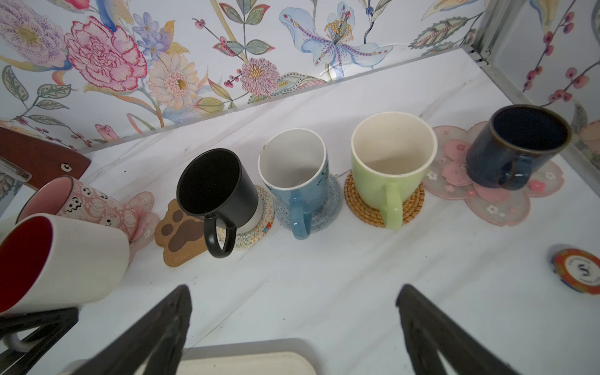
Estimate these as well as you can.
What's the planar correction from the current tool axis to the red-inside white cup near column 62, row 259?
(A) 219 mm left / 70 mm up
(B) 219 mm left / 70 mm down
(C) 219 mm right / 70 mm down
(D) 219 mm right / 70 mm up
(B)
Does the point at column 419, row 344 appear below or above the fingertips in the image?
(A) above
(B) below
(B)
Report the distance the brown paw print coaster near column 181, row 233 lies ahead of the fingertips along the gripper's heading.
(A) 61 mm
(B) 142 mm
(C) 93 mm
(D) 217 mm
(D)
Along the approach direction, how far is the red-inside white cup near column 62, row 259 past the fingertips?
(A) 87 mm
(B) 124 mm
(A)
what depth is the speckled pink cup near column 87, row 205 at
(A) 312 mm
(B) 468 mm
(A)
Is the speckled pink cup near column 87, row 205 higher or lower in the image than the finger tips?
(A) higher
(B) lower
(A)
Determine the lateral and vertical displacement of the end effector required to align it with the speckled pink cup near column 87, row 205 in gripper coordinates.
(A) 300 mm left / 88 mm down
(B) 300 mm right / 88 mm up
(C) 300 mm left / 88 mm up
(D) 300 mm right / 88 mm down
(A)
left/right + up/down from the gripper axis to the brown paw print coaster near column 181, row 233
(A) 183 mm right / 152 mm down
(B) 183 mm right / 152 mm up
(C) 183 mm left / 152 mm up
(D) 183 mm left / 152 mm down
(D)
